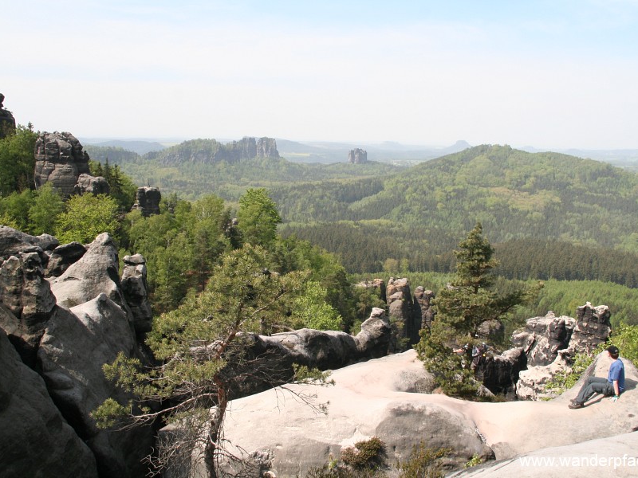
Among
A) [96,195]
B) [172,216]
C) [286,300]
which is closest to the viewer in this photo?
[286,300]

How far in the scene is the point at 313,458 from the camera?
19.2 metres

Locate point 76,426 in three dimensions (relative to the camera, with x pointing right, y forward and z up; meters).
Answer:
(-8.41, 15.85, -6.52)

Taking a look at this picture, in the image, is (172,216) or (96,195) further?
(172,216)

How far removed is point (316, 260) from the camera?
70.6 metres

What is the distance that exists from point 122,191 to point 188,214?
1440 centimetres

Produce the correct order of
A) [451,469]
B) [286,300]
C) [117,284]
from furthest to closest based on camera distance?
1. [117,284]
2. [451,469]
3. [286,300]

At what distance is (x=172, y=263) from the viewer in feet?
147

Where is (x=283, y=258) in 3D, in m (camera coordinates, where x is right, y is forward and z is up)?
(-4.64, 59.27, -2.57)

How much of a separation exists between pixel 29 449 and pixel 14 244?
41.8 ft

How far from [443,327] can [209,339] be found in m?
16.7

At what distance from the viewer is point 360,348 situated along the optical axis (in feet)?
122

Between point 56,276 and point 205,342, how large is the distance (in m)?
15.2

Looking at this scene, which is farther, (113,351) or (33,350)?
(113,351)

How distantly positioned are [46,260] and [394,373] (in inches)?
870

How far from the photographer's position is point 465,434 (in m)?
19.2

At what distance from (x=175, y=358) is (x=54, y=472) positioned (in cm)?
462

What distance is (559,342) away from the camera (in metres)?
48.8

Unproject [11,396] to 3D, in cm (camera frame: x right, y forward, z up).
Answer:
(-869, 1298, -446)

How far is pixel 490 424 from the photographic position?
20.3m

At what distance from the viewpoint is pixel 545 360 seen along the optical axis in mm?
49248

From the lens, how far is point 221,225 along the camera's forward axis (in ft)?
196

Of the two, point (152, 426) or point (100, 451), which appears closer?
point (100, 451)
